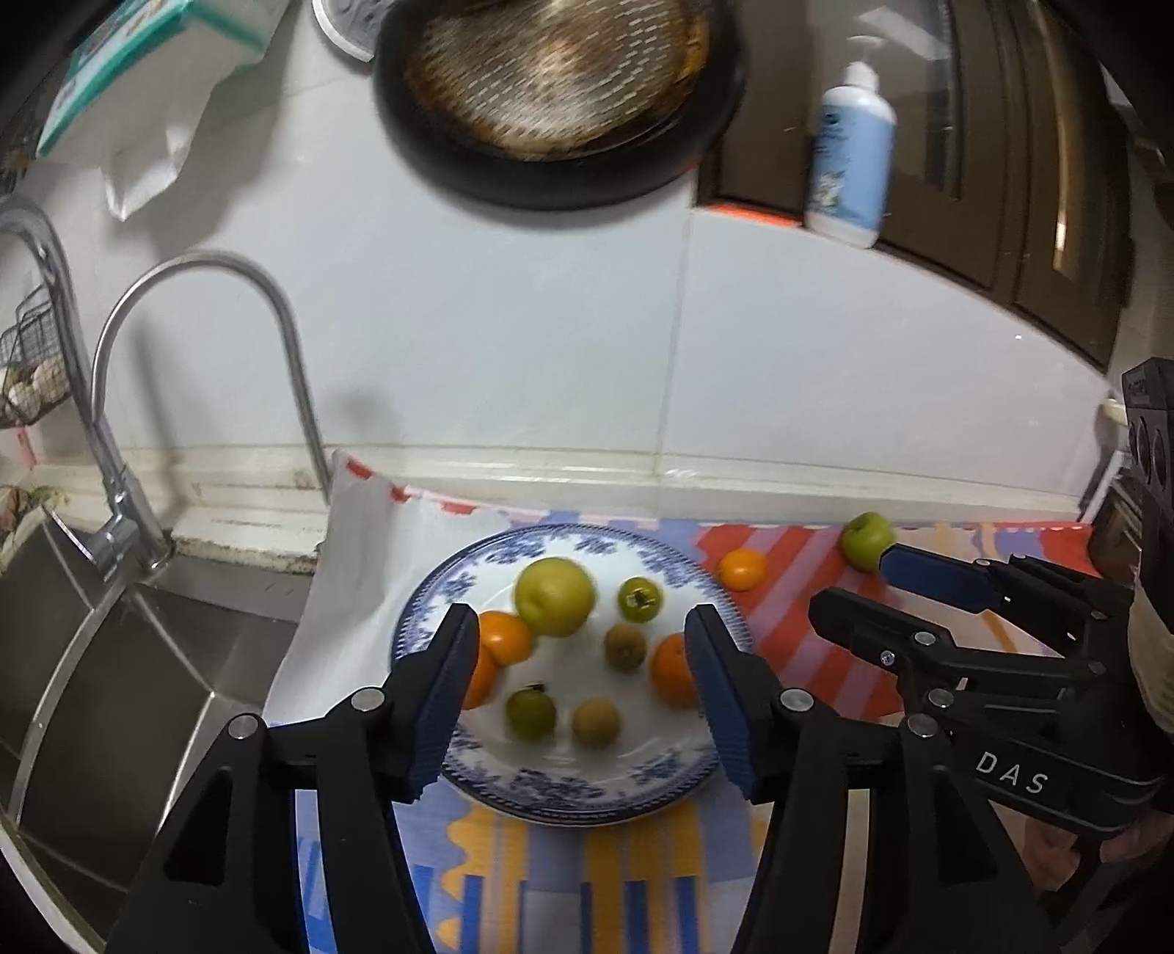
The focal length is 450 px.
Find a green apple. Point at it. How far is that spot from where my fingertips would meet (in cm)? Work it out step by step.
Where the fingertips would meet: pixel (580, 616), depth ≈ 13.1 cm
Green apple: pixel (552, 591), depth ≈ 25.3 cm
Forward = object depth − fingertip depth = 25.3 − 13.1 = 12.2 cm
Right of the fingertips ≈ -1.6 cm
Down from the fingertips ≈ 1.8 cm
Distance = √(forward² + right² + down²) = √(12.2² + (-1.6)² + 1.8²) = 12.4 cm
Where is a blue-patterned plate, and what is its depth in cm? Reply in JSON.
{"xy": [662, 753], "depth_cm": 20.7}
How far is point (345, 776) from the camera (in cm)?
5.4
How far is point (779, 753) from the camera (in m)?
0.065
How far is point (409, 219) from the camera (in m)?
0.239
